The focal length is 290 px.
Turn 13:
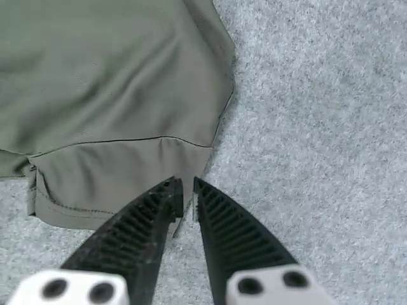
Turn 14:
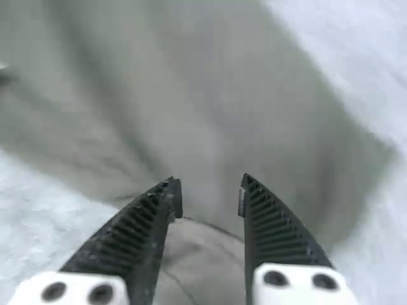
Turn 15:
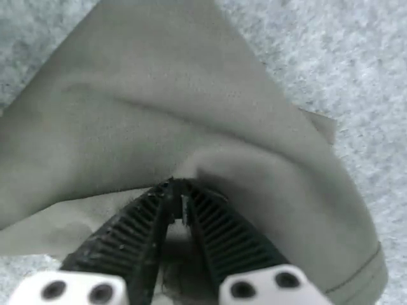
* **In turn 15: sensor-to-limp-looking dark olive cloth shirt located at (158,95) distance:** 12.8 cm.
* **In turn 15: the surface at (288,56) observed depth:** 13.0 cm.
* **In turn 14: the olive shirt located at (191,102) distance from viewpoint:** 17.9 cm.
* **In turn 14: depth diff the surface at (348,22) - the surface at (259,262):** 9.5 cm.
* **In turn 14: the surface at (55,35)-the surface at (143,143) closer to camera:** The surface at (55,35).
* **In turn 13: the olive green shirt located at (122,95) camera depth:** 21.7 cm.
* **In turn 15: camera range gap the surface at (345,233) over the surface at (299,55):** 2.6 cm.
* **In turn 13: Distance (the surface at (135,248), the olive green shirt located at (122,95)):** 15.0 cm.
